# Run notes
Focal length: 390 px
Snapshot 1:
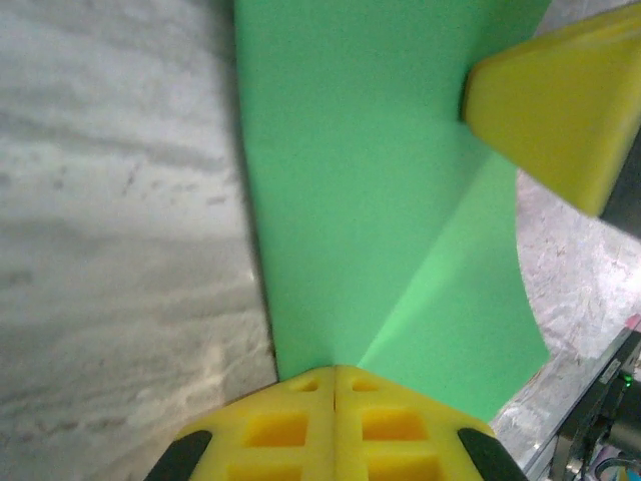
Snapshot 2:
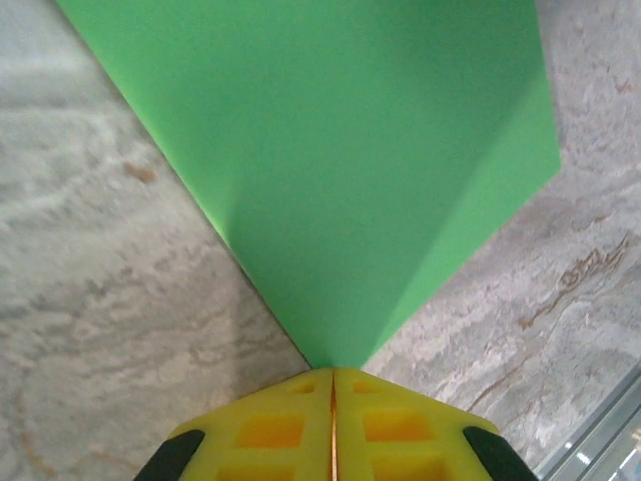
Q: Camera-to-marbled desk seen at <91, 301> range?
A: ~6.3 cm
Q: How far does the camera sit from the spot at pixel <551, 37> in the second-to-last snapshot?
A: ~8.7 cm
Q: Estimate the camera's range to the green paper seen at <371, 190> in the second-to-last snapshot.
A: ~8.5 cm
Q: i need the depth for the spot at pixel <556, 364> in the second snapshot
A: ~15.8 cm
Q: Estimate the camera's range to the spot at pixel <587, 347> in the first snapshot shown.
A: ~27.5 cm
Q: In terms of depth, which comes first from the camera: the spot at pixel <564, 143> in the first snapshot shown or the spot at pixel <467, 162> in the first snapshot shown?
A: the spot at pixel <564, 143> in the first snapshot shown
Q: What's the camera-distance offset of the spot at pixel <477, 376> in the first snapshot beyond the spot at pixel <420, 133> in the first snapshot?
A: ~5.7 cm
